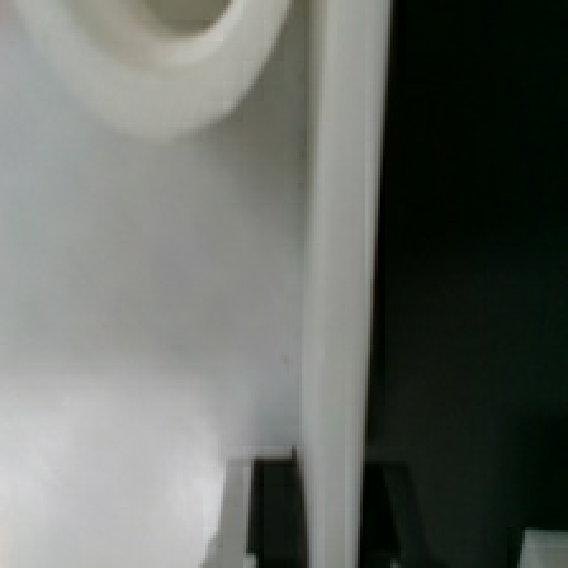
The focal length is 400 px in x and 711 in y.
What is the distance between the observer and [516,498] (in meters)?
0.108

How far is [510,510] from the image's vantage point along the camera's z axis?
10.8cm

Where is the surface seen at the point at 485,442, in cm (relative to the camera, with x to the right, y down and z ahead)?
(5.1, 2.4, 10.4)

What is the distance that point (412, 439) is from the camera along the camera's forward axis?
0.102 metres

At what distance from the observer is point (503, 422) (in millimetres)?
103

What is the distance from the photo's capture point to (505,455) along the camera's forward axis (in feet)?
0.344

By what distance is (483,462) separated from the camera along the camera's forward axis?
10.5 centimetres

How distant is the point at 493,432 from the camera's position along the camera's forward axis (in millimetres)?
103

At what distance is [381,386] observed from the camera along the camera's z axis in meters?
0.099

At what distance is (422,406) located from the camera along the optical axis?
3.96 inches
